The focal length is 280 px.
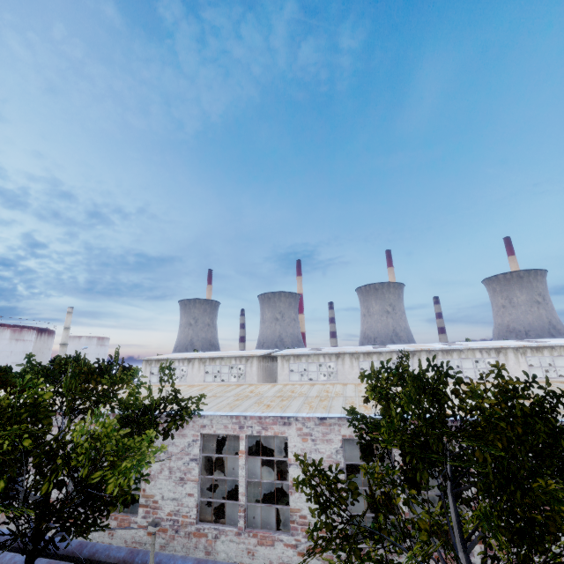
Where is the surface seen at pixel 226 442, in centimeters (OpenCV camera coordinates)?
(-436, 1252, 2195)

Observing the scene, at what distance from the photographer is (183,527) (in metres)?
10.8

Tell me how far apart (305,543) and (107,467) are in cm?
788

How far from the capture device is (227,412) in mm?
11562

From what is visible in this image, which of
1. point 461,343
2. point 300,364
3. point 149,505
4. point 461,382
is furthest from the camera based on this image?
point 300,364

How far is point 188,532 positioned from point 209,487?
3.14m

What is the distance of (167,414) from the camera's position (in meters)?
8.34

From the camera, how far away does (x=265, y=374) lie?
37.3 m

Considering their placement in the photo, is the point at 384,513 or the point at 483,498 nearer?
the point at 483,498

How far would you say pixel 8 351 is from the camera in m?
69.4

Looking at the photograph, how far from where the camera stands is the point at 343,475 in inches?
392

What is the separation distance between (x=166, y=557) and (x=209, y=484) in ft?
17.5

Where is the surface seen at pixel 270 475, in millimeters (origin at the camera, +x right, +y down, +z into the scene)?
(-760, 12358, 18016)

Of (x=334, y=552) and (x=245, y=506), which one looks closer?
(x=334, y=552)

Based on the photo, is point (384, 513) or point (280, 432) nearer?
point (384, 513)

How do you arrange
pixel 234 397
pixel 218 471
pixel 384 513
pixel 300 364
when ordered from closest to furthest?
pixel 384 513, pixel 234 397, pixel 218 471, pixel 300 364

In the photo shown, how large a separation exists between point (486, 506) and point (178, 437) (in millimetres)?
11093

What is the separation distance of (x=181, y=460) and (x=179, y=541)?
2711mm

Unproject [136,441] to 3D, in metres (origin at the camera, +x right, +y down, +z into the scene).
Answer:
(-3.35, 3.67, 6.48)

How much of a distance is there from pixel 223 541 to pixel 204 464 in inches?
165

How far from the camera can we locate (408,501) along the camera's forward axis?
520 cm

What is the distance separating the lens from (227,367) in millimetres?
73188

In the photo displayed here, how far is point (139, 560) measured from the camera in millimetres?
8766
